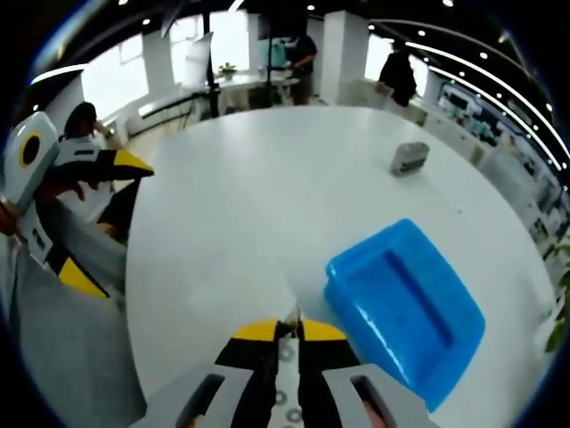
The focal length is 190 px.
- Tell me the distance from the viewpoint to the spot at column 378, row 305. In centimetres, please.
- 17.3 centimetres
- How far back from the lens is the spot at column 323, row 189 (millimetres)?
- 295 millimetres
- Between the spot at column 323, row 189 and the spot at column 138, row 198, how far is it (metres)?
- 0.345 metres
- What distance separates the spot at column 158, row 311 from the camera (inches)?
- 6.2 inches
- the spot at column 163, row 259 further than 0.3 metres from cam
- No
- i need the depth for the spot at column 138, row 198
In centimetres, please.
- 27.7 centimetres
